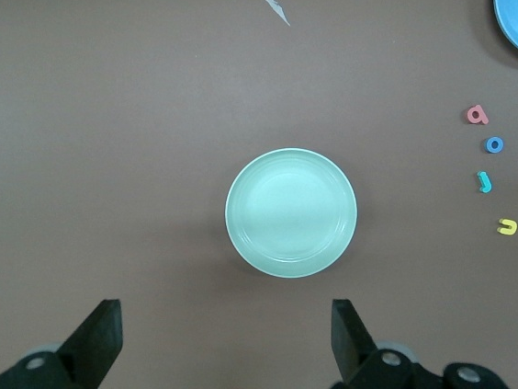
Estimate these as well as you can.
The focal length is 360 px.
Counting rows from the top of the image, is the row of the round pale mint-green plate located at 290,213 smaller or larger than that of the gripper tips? Smaller.
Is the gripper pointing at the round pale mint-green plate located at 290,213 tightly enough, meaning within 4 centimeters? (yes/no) No.
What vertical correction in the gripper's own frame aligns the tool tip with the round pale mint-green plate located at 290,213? Down by 36 millimeters.
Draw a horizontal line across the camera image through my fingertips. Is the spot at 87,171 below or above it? Above.
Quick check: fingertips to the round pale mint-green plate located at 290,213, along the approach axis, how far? 389 millimeters.
